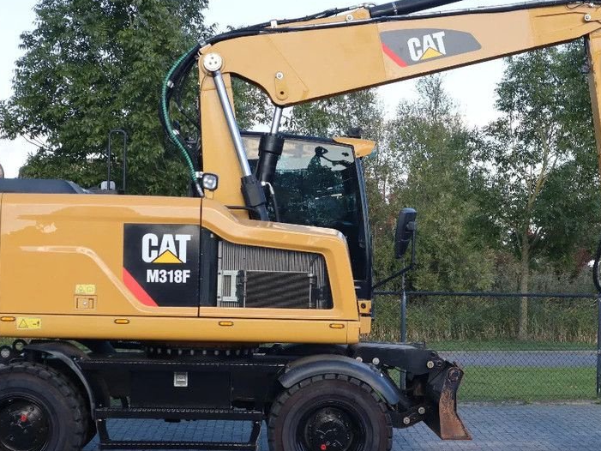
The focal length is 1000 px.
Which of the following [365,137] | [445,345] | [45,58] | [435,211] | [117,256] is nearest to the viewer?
[117,256]

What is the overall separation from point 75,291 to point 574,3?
5.15 meters

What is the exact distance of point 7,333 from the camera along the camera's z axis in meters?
8.31

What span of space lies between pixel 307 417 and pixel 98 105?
1306 cm

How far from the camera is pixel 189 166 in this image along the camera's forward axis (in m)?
9.11

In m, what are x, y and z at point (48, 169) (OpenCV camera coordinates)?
(-5.14, -1.15, 20.69)

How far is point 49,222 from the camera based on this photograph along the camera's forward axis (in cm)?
832

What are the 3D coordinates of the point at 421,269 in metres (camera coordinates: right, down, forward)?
(3.51, 1.28, 29.02)

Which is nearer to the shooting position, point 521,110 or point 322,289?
point 322,289

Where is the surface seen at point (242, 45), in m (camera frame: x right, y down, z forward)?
(-0.52, -1.61, 9.04)

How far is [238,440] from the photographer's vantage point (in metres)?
10.7

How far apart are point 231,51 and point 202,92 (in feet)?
1.51

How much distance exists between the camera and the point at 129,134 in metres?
19.8

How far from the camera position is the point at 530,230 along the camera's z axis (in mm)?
23878

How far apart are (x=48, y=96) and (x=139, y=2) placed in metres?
2.75

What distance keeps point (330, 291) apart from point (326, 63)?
2.11 metres

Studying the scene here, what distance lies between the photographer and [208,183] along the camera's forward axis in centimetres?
865

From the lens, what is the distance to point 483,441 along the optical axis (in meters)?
10.9

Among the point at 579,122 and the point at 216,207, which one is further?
the point at 579,122

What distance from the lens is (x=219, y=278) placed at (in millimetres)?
8396

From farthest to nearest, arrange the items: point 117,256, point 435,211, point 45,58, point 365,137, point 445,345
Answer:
1. point 365,137
2. point 435,211
3. point 45,58
4. point 445,345
5. point 117,256

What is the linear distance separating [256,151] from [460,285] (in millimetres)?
19931

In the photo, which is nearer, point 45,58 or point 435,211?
point 45,58
